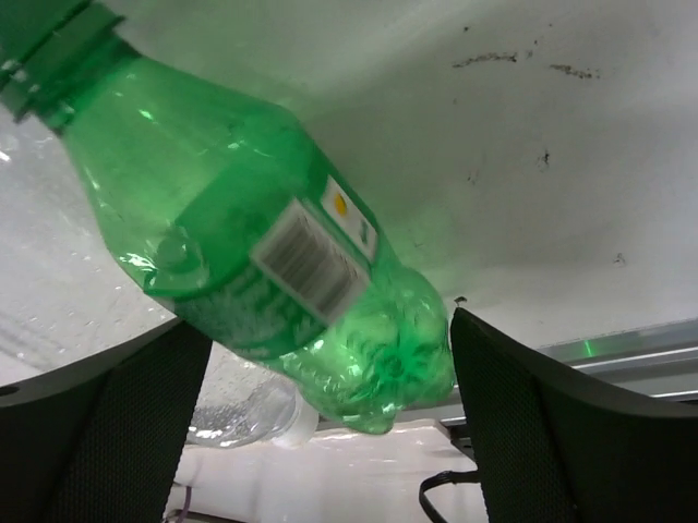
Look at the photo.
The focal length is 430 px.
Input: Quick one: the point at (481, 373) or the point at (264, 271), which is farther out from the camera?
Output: point at (481, 373)
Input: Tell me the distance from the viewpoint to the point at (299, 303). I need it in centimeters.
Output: 10.1
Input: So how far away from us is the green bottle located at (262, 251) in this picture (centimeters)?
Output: 9.3
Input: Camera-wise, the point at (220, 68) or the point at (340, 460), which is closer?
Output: point at (220, 68)
